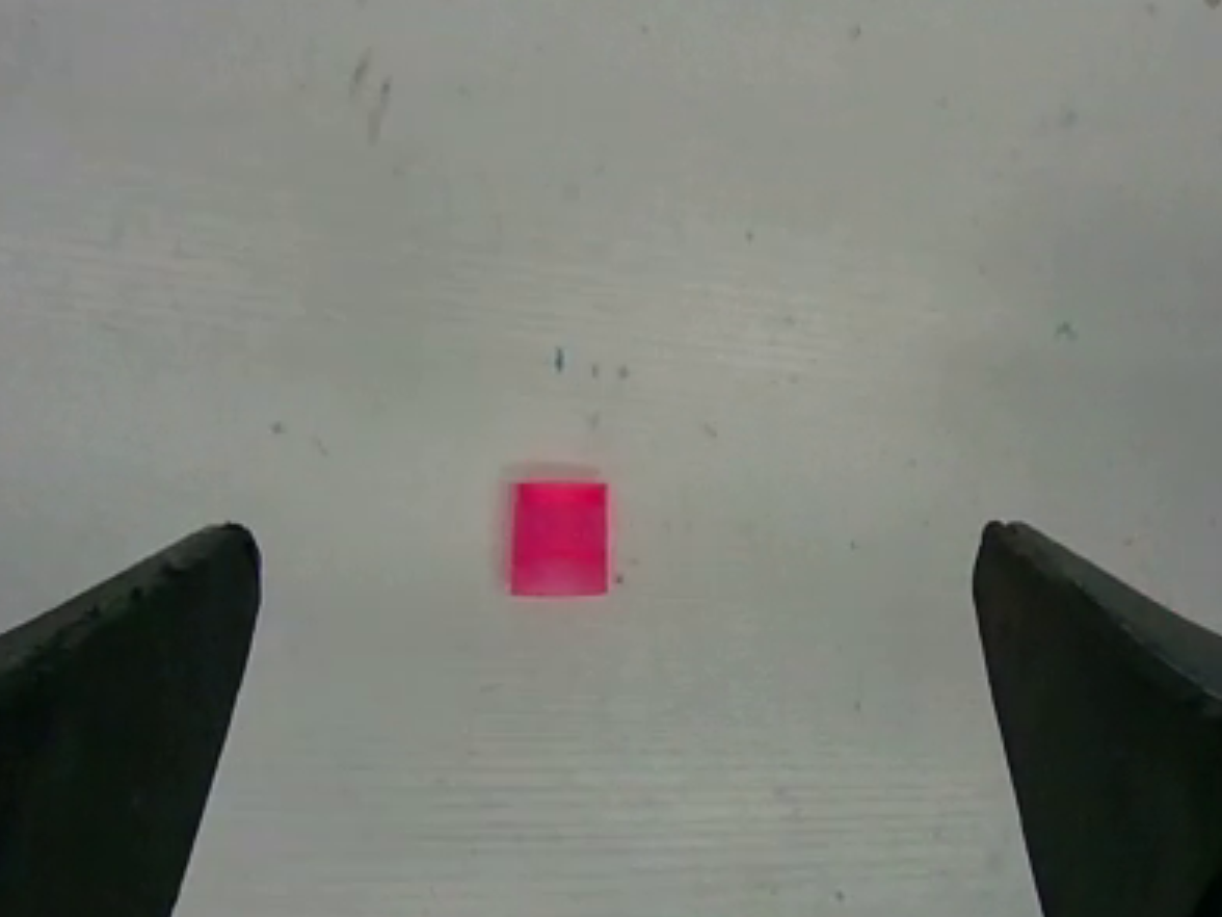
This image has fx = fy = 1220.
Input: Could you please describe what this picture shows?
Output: A small bright pink object with a squarish outline rests on a scuffed, pale grey surface between two dark gripper fingers.
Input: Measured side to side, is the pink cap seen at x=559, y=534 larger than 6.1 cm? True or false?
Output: false
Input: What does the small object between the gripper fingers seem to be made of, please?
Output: It seems to be made of plastic.
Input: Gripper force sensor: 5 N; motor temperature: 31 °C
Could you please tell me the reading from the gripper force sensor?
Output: It reads 5 N.
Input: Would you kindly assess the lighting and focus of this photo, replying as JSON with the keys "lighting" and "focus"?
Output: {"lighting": "soft and fairly even, slightly dim", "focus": "slightly soft"}
